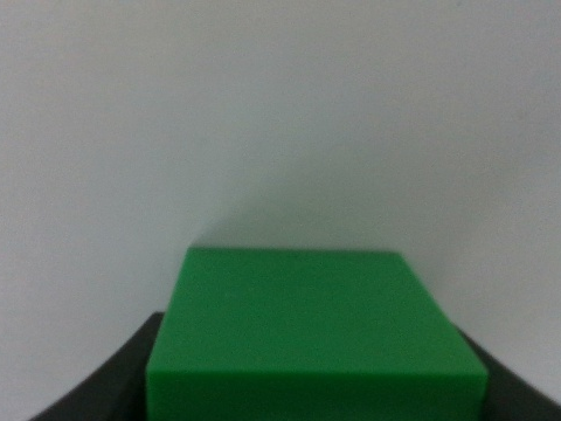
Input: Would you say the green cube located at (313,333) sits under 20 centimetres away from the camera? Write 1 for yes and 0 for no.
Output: 1
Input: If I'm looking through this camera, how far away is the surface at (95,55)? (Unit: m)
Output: 0.107 metres
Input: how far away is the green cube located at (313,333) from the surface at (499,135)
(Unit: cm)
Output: 6.4 centimetres
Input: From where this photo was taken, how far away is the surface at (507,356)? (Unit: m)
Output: 0.133 metres
